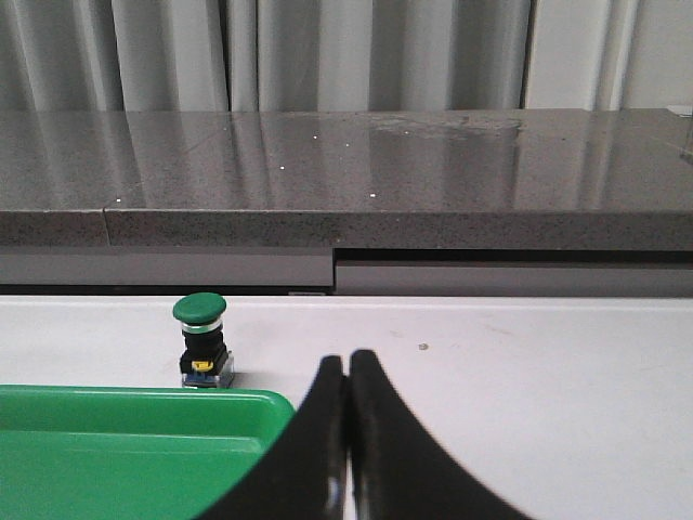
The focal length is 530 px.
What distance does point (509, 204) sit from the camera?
52.7 cm

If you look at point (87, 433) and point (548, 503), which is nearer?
point (548, 503)

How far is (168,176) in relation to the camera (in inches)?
24.85

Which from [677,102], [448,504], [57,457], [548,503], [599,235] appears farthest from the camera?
[677,102]

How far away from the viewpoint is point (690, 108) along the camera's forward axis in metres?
0.961

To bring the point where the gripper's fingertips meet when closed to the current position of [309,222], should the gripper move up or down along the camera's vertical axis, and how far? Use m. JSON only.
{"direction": "up", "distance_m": 0.056}

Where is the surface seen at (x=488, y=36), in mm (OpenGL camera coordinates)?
(263, 382, -971)

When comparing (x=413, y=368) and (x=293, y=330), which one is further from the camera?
(x=293, y=330)

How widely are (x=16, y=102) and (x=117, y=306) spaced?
28.16 inches

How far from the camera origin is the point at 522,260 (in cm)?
54.4

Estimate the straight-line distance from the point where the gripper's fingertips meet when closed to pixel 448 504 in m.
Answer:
0.055

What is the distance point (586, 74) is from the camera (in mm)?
971

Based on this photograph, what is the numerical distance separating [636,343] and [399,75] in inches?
26.15

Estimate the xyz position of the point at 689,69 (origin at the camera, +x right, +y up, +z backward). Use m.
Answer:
(0.613, 0.315, -0.952)

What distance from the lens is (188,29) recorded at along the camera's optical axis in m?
0.960

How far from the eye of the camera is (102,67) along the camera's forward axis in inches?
38.29

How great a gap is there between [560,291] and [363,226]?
21.7 cm

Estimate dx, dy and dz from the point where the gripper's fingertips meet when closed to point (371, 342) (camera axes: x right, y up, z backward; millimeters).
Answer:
(23, -54, -362)

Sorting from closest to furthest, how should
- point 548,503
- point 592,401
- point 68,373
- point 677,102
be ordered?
1. point 548,503
2. point 592,401
3. point 68,373
4. point 677,102

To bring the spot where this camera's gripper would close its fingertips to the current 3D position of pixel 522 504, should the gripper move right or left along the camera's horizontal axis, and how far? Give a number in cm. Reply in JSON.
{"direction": "right", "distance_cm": 10.4}

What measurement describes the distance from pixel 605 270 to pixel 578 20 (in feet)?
1.939

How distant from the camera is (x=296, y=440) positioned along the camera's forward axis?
7.9cm

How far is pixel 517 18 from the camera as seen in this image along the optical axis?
93.6cm

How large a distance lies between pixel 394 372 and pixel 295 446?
1.224ft

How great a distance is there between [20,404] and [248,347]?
17.4 cm

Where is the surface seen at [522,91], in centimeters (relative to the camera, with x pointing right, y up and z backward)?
(33.4, 29.1, -100.2)

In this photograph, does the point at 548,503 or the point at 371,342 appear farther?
the point at 371,342
